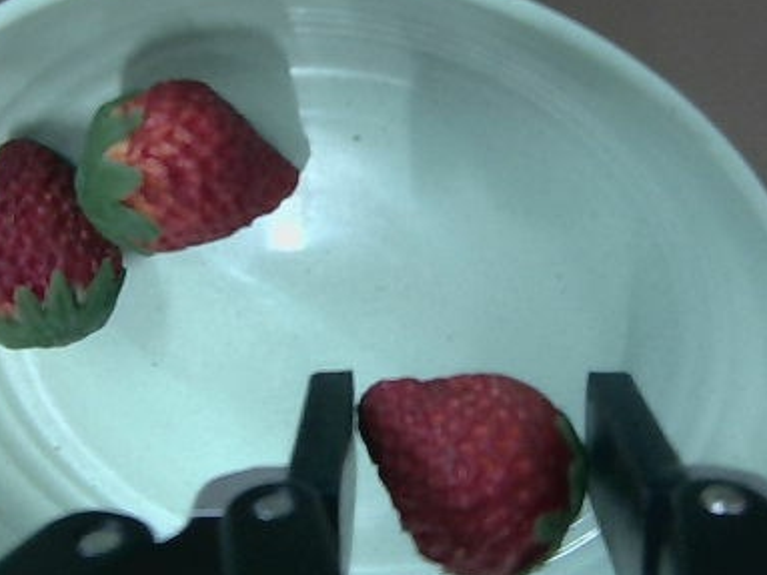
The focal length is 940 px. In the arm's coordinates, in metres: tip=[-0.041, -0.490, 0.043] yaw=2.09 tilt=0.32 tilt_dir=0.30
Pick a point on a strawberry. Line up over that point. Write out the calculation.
Strawberry: at (481, 463)
Where the gripper would land: (473, 422)
Gap right in the image ≈ 0.001 m
Gap up in the image ≈ 0.016 m (measured in the arm's xy plane; from this camera angle, the point appears below the landing spot)
Image right, in the arm's axes = (cos(yaw), sin(yaw)) = (cos(2.09), sin(2.09)) = (-0.496, 0.868)
Image up, in the arm's axes = (-sin(yaw), cos(yaw)) = (-0.868, -0.496)
Move = gap right * image right + gap up * image up = 0.001 * (-0.496, 0.868) + 0.016 * (-0.868, -0.496) = (-0.014, -0.007) m
Goal = tip + move = (-0.041, -0.490) + (-0.014, -0.007) = (-0.055, -0.497) m
Distance to move = sqrt((-0.014)^2 + (-0.007)^2) = 0.016 m
Lined up before moving (within 0.02 m)? 0.016 < 0.02, so yes
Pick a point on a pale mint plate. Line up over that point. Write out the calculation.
Pale mint plate: at (513, 207)
Where the gripper would land: (473, 422)
Gap right in the image ≈ 0.007 m
Gap up in the image ≈ 0.022 m
Image right, in the arm's axes = (cos(yaw), sin(yaw)) = (cos(2.09), sin(2.09)) = (-0.496, 0.868)
Image up, in the arm's axes = (-sin(yaw), cos(yaw)) = (-0.868, -0.496)
Move = gap right * image right + gap up * image up = 0.007 * (-0.496, 0.868) + 0.022 * (-0.868, -0.496) = (-0.023, -0.005) m
Goal = tip + move = (-0.041, -0.490) + (-0.023, -0.005) = (-0.064, -0.495) m
Distance to move = sqrt((-0.023)^2 + (-0.005)^2) = 0.024 m
Lined up before moving (within 0.02 m)? 0.024 >= 0.02, so no
